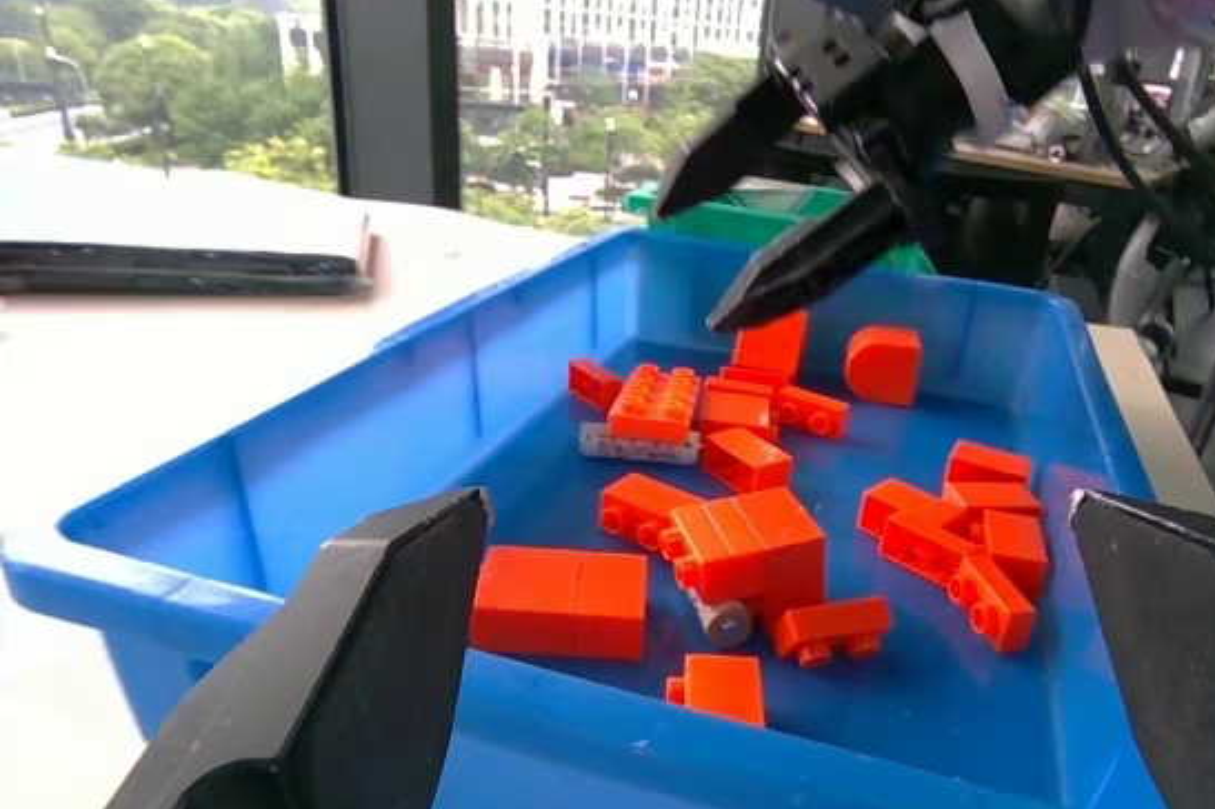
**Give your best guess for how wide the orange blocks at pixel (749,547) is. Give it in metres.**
Roughly 0.042 metres.

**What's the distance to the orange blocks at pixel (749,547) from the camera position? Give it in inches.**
Roughly 9.5 inches.

